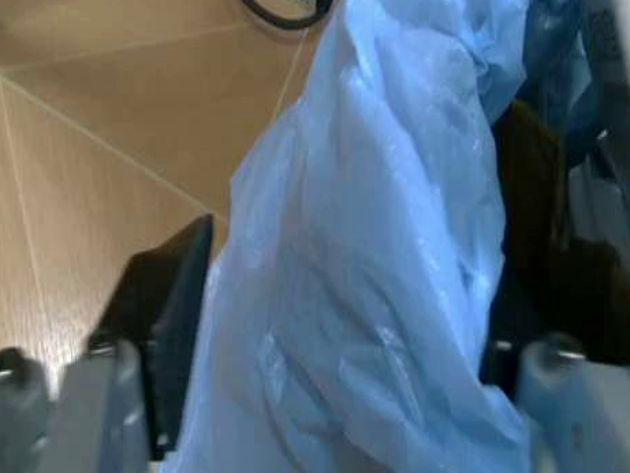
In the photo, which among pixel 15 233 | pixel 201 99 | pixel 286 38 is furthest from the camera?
pixel 286 38

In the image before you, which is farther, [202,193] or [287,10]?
[287,10]

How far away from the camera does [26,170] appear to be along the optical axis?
304 millimetres

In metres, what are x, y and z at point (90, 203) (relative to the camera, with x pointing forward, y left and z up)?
(0.313, 0.166, 0.019)

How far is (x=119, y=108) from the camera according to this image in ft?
1.13

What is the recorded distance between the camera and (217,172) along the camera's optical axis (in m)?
0.36

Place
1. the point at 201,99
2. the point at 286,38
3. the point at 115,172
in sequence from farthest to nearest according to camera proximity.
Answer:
the point at 286,38, the point at 201,99, the point at 115,172

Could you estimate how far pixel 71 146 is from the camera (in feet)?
1.05

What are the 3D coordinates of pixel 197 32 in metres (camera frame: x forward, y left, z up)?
(0.391, 0.106, 0.137)

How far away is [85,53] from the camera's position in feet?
1.14

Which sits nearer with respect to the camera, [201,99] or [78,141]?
[78,141]

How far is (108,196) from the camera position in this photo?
0.32 meters

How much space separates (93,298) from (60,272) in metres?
0.03

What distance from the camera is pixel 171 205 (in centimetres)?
33.3

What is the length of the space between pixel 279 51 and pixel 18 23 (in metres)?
0.22

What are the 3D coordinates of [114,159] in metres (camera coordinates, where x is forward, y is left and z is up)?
(0.329, 0.155, 0.045)

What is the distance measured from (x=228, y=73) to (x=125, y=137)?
0.335ft

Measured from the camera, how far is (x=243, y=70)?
0.39 metres

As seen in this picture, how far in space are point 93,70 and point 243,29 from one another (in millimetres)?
137

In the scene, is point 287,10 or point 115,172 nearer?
point 115,172

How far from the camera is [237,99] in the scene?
383 mm

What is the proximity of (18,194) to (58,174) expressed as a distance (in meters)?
0.03

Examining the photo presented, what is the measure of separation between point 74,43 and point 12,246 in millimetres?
140
